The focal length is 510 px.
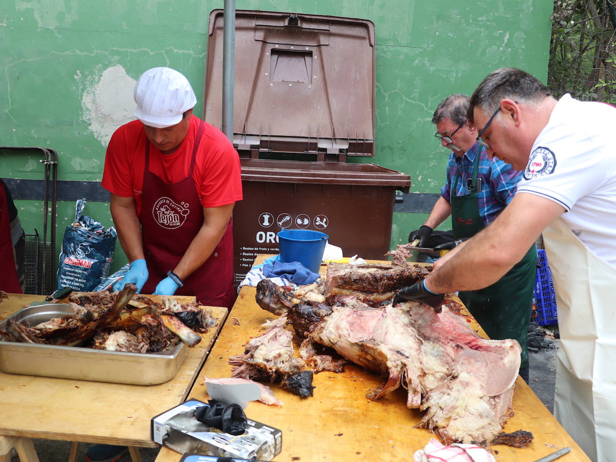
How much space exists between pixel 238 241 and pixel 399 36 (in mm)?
3011

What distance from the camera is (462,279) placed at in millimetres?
1897

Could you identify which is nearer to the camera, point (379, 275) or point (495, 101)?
point (495, 101)

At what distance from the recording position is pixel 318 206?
14.3 ft

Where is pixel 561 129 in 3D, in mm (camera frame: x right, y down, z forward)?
(877, -351, 1753)

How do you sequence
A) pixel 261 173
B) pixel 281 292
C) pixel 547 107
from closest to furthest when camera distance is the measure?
pixel 547 107, pixel 281 292, pixel 261 173

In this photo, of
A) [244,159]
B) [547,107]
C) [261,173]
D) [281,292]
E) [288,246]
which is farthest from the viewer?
[244,159]

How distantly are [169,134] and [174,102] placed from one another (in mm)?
212

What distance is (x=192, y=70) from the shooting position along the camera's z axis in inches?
218

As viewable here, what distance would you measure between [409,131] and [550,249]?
3.91 m

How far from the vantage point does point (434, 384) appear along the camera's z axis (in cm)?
192

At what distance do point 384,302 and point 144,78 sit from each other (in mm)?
1802

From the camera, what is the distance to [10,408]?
174 centimetres

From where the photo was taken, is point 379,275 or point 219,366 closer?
point 219,366

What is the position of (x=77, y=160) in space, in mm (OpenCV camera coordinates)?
(-2510, -772, 5621)

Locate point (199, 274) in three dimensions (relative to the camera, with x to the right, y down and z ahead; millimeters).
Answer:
(-704, 284, 3340)

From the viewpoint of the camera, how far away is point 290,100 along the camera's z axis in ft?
17.6

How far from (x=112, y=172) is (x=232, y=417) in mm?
2094

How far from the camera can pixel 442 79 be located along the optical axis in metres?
5.71

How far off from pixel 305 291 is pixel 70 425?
57.4 inches

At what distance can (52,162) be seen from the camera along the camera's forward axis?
5496mm

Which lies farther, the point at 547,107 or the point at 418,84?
the point at 418,84

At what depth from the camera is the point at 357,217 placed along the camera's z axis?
172 inches
